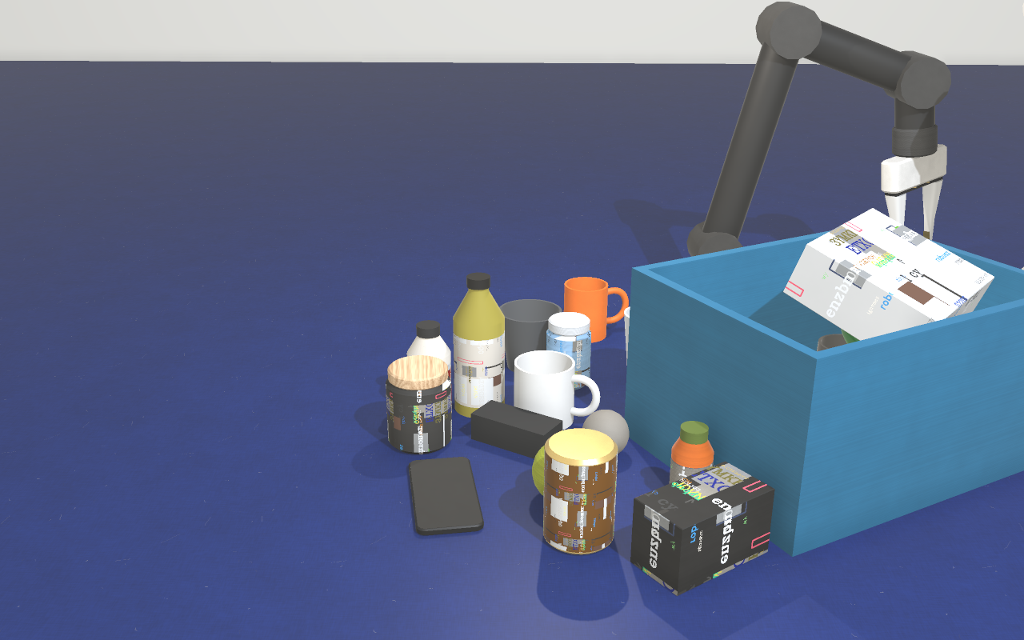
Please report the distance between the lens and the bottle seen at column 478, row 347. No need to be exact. 4 ft
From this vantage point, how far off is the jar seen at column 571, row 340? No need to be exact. 4 ft
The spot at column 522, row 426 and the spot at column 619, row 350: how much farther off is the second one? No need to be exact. 1 ft
